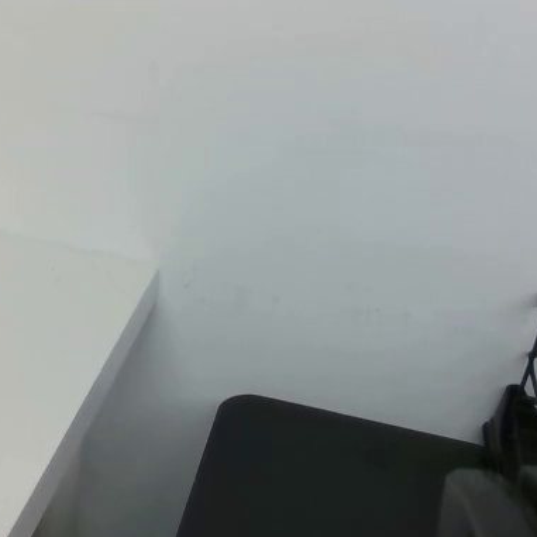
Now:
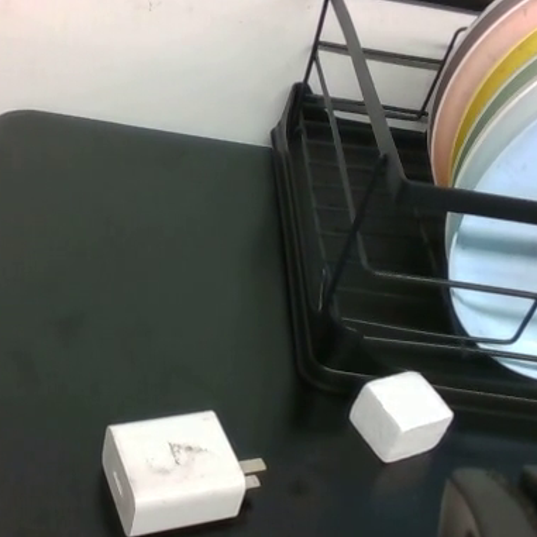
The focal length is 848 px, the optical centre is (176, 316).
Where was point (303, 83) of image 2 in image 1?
[520, 386]
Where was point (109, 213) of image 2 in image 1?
[323, 515]
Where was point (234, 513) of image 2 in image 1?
out of view
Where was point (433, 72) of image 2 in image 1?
out of view
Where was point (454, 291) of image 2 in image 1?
out of view
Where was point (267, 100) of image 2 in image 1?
[478, 398]
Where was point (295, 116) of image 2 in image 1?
[509, 417]
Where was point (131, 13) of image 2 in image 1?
[351, 317]
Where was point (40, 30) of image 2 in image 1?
[267, 326]
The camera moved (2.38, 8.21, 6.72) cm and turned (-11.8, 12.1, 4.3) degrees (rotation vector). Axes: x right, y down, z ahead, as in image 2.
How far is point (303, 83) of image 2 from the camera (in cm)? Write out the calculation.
In image 1: (520, 386)
Lens distortion: small
Without the rotation = (520, 386) rotated by (11.8, -12.1, -4.3) degrees = (324, 193)
Disparity in y = 193 - 83 = 110 px
Pixels from centre = 193 - 316 = -123 px
Depth = (focal length * move down - pixels from centre * move ahead) / disparity = (848 * 8.21 - (-123) * 6.72) / 110 = (6962.08 - (-826.56)) / 110 = 7788.64 / 110 = 70.8 cm
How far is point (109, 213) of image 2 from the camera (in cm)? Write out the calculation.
In image 1: (323, 515)
Lens distortion: small
Without the rotation = (323, 515) rotated by (11.8, -12.1, -4.3) degrees = (148, 330)
Disparity in y = 330 - 213 = 117 px
Pixels from centre = 330 - 316 = 14 px
Depth = (focal length * move down - pixels from centre * move ahead) / disparity = (848 * 8.21 - 14 * 6.72) / 117 = (6962.08 - 94.08) / 117 = 6868 / 117 = 58.7 cm
